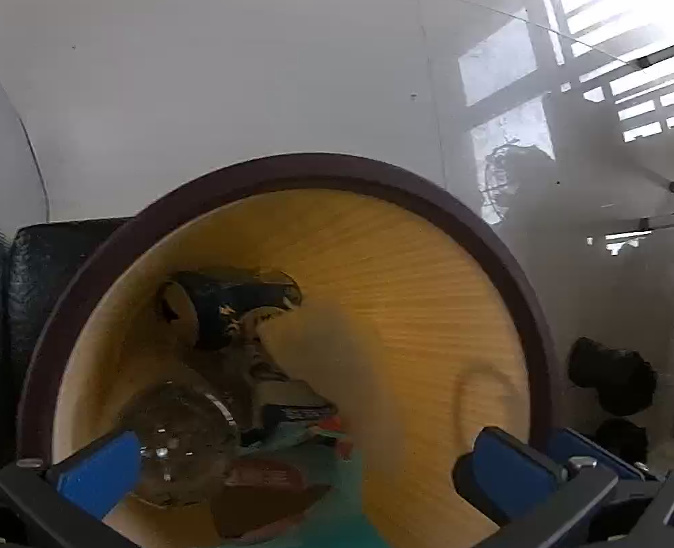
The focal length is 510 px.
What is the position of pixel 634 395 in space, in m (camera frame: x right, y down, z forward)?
(0.633, 0.242, 0.915)

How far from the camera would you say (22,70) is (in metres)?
0.558

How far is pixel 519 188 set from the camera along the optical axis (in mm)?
889

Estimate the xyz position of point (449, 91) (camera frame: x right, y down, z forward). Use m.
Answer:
(0.200, -0.324, 0.841)

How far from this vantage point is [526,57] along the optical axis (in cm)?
94.1

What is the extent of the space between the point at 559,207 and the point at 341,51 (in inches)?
20.34

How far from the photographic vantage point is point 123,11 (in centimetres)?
62.1

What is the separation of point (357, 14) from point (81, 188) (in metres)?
0.526

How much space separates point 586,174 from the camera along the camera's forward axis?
3.228 ft

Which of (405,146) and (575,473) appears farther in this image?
(405,146)

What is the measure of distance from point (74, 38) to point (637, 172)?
1.211 m

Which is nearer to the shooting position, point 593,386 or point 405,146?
point 405,146

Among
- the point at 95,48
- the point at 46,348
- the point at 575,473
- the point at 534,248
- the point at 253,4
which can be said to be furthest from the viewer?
the point at 534,248

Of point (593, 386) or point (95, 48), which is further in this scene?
point (593, 386)

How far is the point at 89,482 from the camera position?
9.8cm

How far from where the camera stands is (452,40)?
0.859m

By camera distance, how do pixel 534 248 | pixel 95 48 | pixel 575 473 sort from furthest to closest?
pixel 534 248 > pixel 95 48 > pixel 575 473

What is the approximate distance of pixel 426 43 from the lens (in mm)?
832

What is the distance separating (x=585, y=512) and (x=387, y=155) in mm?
737

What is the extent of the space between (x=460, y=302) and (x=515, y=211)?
70.4cm

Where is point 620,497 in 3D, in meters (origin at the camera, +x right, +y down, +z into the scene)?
(0.055, 0.041, 0.078)

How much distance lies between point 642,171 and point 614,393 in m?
0.566

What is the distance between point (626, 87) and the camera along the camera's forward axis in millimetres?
1106
